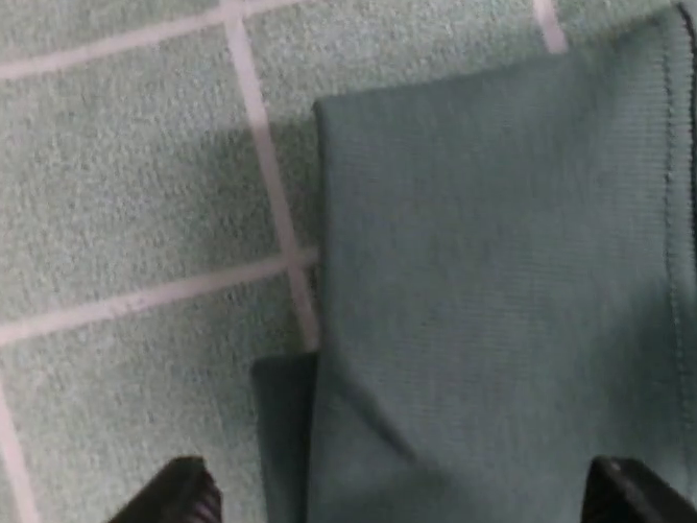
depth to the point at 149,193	143 mm
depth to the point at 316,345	139 mm
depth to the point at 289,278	140 mm
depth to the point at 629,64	137 mm
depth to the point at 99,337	141 mm
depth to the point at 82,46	146 mm
